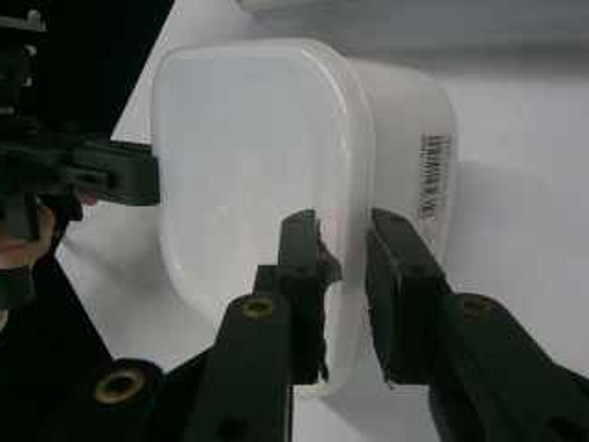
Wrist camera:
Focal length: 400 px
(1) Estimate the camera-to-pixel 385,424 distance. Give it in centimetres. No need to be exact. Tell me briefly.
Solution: It's 16 cm away.
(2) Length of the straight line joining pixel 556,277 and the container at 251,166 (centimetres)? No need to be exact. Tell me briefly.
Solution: Approximately 11 cm.
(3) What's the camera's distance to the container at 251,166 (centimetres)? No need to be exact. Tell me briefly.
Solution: 14 cm or so.
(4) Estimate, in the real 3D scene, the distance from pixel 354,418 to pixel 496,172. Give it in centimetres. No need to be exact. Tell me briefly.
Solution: 12 cm or so.
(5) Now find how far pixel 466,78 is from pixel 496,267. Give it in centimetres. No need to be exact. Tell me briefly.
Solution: My estimate is 9 cm.
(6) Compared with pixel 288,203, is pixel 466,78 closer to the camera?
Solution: no
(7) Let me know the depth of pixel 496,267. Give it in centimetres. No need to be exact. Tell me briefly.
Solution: 15 cm, roughly.
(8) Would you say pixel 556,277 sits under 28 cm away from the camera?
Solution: yes
